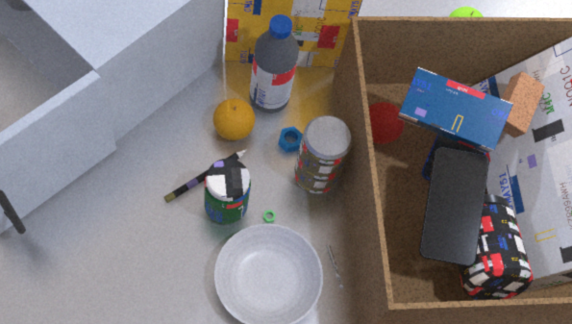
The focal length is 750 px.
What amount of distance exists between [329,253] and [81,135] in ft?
1.214

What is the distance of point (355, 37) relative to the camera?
100.1cm

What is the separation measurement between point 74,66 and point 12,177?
10.31 inches

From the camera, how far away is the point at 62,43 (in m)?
1.143

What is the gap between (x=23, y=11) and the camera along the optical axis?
1.160 metres

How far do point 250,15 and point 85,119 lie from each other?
27.6 cm

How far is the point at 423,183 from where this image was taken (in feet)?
3.630

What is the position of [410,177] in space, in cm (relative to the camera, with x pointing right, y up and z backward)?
(18.2, -2.2, -110.8)

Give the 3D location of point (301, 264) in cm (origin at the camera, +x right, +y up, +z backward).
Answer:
(2.1, -14.0, -102.7)

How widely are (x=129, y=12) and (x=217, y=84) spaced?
23.2cm

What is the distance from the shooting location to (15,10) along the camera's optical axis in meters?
1.160

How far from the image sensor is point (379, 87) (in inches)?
46.01

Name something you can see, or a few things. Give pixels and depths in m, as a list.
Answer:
- jar [227, 190]: 0.968 m
- box [523, 102]: 1.017 m
- pen [195, 181]: 1.063 m

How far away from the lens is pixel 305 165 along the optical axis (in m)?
1.023

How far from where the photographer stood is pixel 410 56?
3.625ft
